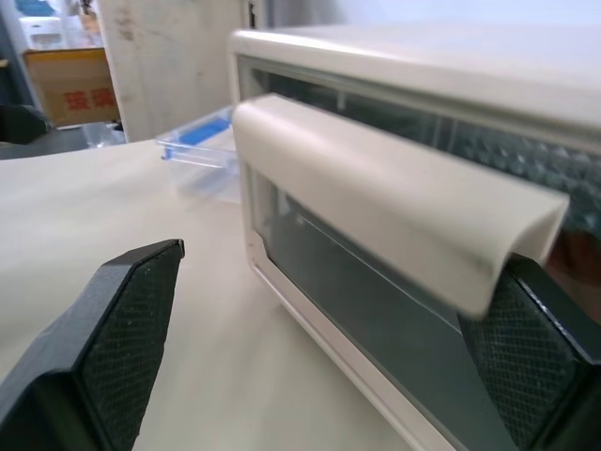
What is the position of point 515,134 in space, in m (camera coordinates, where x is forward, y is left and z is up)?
(0.106, -0.064, 0.026)

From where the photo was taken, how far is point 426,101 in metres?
0.12

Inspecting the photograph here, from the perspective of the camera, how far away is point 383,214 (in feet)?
0.32

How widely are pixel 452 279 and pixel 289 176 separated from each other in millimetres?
69

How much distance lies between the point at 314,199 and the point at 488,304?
6.4 cm

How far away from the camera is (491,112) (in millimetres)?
107

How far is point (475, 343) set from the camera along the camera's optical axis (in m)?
0.08

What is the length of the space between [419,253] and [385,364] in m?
0.12

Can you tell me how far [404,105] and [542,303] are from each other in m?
0.09

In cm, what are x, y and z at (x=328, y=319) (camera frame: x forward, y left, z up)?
(21.9, -1.9, -5.7)

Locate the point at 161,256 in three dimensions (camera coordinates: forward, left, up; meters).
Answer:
(0.088, 0.032, -0.008)

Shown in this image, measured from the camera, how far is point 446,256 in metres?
0.08

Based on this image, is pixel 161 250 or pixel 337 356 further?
pixel 337 356

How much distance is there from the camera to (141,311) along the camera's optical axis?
0.245 feet

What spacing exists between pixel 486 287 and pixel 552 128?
0.05 m

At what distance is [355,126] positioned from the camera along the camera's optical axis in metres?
0.12

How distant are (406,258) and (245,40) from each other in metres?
0.16

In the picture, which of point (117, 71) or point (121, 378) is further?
point (117, 71)

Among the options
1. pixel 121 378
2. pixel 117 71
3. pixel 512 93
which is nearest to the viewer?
pixel 121 378

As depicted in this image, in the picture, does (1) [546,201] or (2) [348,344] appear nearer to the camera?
(1) [546,201]

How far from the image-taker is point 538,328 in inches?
2.58

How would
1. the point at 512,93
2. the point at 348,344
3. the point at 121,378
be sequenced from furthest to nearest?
the point at 348,344
the point at 512,93
the point at 121,378

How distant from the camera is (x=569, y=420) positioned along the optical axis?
60mm
